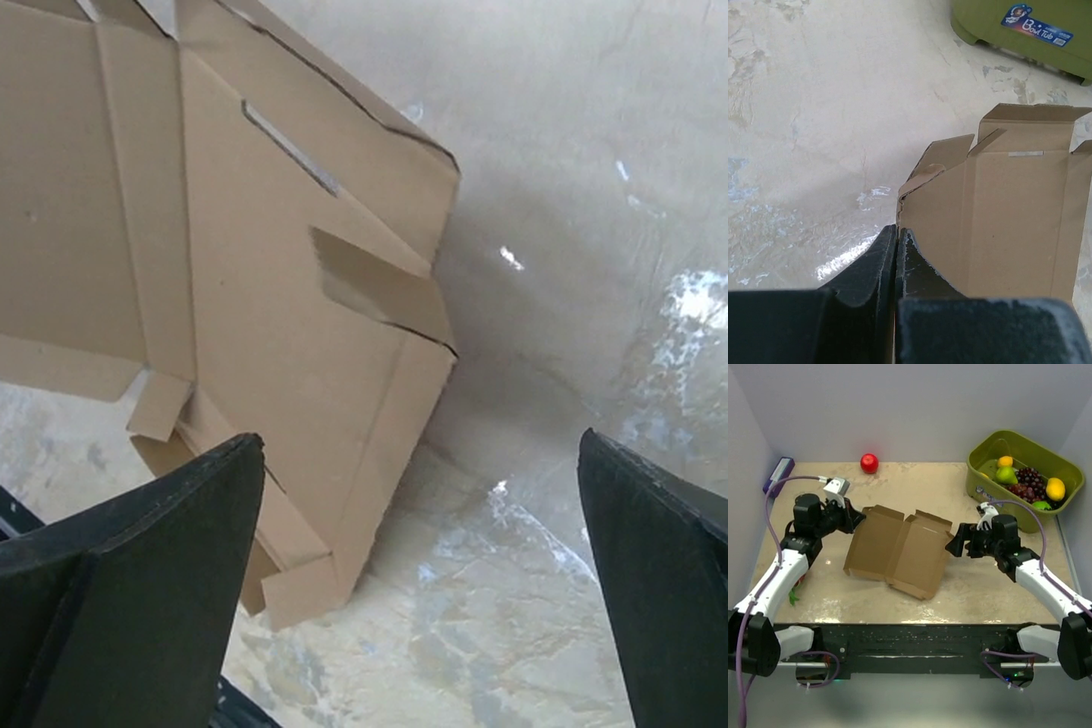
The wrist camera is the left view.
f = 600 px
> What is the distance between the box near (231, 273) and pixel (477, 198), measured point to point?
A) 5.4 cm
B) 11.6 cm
B
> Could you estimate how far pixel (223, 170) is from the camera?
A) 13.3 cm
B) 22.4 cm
B
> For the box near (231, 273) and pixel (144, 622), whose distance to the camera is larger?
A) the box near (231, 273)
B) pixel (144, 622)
A
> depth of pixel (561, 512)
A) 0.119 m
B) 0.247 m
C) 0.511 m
B
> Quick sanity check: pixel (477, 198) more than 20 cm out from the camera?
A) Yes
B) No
A
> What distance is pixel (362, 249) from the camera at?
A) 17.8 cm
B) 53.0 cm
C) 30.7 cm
A
